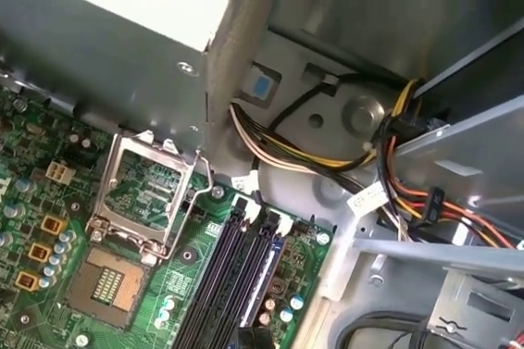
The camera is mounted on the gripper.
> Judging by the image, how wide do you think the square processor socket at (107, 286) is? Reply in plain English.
The breadth of the square processor socket at (107, 286) is about 41 millimetres.
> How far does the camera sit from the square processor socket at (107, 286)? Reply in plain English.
The depth at the square processor socket at (107, 286) is 223 millimetres.
